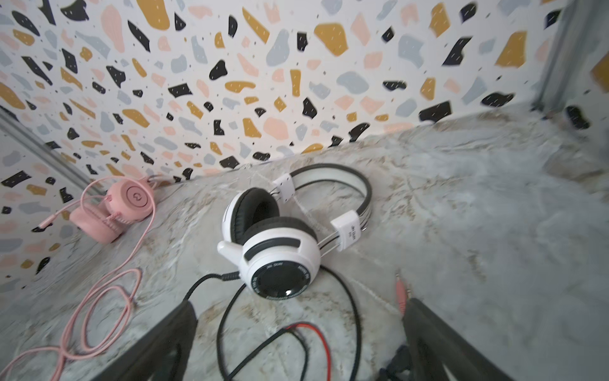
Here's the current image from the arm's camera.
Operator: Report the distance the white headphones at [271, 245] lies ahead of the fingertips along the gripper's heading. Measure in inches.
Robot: 4.6
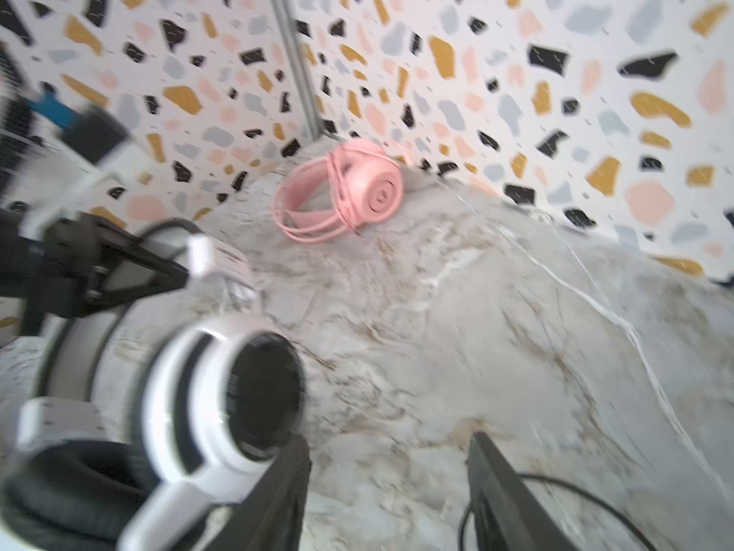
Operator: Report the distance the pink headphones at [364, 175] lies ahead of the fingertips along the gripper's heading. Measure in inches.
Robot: 16.6
